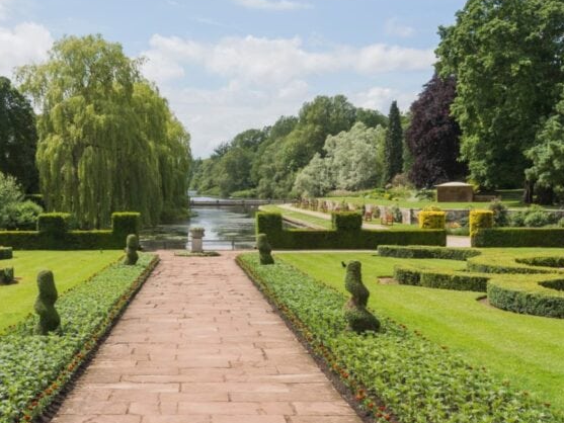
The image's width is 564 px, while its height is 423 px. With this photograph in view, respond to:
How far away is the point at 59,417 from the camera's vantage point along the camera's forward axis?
587 centimetres

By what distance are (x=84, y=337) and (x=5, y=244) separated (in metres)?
16.4

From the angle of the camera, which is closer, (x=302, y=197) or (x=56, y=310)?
(x=56, y=310)

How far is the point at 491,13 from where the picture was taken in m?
33.5

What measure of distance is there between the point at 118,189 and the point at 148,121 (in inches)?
234

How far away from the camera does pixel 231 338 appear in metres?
9.19

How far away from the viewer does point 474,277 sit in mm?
13872

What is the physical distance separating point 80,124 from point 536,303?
20.8m

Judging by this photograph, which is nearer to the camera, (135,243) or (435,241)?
(135,243)

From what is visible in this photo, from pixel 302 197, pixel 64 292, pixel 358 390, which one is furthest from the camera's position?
pixel 302 197

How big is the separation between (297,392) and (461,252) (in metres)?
14.9

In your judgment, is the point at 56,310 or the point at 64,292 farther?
the point at 64,292

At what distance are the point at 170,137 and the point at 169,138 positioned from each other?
1.78ft

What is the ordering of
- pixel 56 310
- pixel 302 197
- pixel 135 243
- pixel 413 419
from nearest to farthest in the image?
pixel 413 419
pixel 56 310
pixel 135 243
pixel 302 197

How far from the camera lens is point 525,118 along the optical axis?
33.6m

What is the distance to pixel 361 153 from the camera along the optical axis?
223ft

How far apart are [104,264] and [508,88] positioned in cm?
2505

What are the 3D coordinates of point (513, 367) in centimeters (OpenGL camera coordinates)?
(276, -186, -763)

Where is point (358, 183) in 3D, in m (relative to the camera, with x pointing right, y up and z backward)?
(8.43, 3.17, -68.13)

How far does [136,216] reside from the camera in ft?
74.5

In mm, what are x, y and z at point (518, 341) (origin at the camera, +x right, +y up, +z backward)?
(3358, -1846, -9083)

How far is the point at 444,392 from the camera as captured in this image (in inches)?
240

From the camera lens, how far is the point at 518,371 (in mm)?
7464
